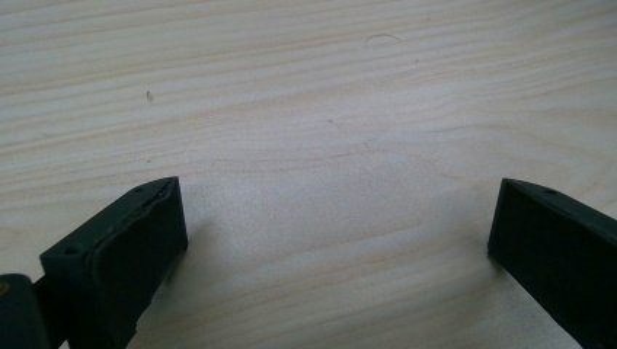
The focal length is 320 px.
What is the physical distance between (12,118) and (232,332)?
0.379ft

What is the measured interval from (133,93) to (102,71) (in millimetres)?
19

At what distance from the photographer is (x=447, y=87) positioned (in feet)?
0.40

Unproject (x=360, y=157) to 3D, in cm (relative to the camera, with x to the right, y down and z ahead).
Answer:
(1.8, -0.6, 10.9)

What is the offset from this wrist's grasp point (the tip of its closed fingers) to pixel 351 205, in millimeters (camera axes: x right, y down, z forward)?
(4, 2, -12)

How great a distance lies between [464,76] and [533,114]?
0.03 meters

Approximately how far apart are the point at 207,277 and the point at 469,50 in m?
0.13

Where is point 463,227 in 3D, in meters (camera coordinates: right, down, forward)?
(0.048, 0.016, 0.098)

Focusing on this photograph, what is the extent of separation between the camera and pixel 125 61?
0.13 m

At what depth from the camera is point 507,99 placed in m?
0.12

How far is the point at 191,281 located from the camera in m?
0.09

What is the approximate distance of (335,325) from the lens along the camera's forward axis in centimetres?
8.6

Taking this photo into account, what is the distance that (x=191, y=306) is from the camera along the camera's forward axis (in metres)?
0.09

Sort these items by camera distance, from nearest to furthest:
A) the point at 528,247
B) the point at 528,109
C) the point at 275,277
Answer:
the point at 528,247
the point at 275,277
the point at 528,109

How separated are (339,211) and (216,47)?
3.46 inches

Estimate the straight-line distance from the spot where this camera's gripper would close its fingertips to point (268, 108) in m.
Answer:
0.04

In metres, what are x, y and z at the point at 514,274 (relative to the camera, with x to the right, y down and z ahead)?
(0.053, 0.025, 0.080)

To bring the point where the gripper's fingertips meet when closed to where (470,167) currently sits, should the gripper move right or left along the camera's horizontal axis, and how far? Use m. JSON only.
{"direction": "right", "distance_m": 0.045}

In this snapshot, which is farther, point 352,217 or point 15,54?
point 15,54

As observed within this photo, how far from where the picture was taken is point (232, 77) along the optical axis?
0.12 metres

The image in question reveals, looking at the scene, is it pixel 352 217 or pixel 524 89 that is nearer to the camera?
pixel 352 217

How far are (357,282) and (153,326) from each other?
0.06 metres

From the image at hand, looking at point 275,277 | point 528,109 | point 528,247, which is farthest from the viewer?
point 528,109

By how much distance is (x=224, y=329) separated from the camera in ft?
0.28

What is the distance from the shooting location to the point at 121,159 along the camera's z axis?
0.361 ft

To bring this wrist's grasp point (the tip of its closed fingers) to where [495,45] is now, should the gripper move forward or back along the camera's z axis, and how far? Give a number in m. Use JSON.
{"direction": "forward", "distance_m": 0.019}
